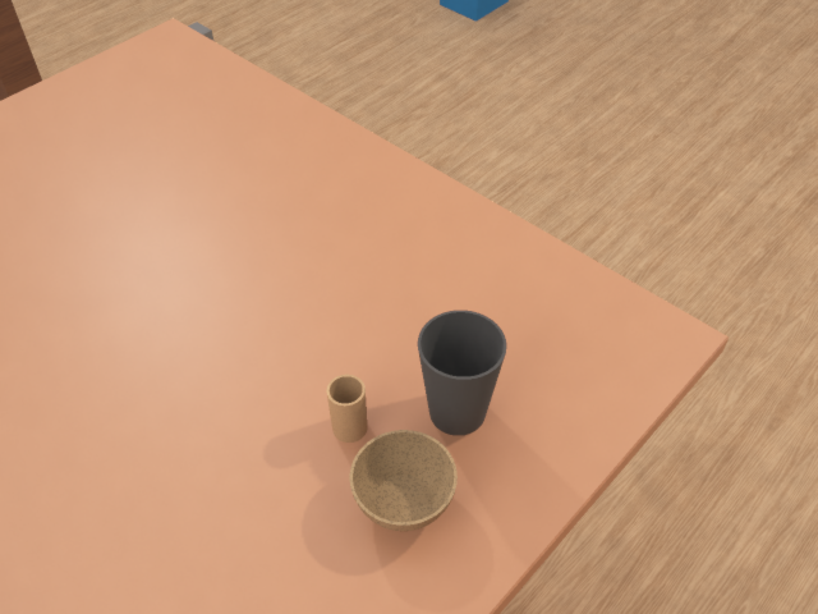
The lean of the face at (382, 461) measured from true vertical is 29°.
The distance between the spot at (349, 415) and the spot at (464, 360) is 0.134 m.
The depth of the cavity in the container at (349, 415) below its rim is 0.059 m.
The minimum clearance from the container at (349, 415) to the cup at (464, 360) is 0.057 m.
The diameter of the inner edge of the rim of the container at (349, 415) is 0.032 m.
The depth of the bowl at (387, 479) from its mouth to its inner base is 0.045 m.
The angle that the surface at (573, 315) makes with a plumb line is 90°.
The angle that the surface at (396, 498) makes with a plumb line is 90°.
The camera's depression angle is 49°.
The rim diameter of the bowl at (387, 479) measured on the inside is 0.093 m.
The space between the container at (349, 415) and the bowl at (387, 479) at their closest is 0.032 m.
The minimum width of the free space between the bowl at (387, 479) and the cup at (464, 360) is 0.032 m.
